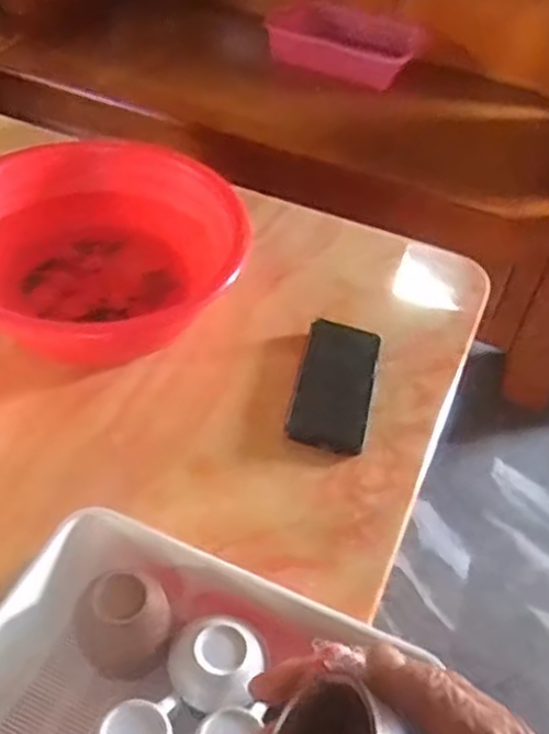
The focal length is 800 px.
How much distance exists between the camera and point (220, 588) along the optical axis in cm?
58.7

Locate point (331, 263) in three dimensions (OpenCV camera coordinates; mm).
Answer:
(64, -118, 926)

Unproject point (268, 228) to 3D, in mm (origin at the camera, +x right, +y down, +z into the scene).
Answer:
(-7, -163, 957)

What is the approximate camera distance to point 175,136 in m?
1.475

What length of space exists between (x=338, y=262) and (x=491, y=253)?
1.965 feet

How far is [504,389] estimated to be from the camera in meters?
1.678

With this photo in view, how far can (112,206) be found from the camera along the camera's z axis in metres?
0.849

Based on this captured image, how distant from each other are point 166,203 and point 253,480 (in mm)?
321

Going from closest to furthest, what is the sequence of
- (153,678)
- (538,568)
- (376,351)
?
(153,678), (376,351), (538,568)

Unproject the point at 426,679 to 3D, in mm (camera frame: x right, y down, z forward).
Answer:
(58, 119, 304)

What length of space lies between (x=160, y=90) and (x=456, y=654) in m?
1.244

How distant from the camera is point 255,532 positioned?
0.666 meters

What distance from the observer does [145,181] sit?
0.845 metres

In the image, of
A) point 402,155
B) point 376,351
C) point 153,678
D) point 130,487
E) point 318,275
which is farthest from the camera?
point 402,155

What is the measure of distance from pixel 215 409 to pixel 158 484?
10.5 centimetres

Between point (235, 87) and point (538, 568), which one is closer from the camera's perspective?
point (538, 568)

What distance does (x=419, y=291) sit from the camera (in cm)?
91.6

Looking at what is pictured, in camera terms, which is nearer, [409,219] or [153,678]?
[153,678]

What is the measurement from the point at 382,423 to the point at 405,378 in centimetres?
7.0

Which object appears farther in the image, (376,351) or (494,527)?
(494,527)

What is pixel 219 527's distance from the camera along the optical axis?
26.12 inches

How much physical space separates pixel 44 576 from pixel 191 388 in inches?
10.48

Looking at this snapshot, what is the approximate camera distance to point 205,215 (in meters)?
0.849
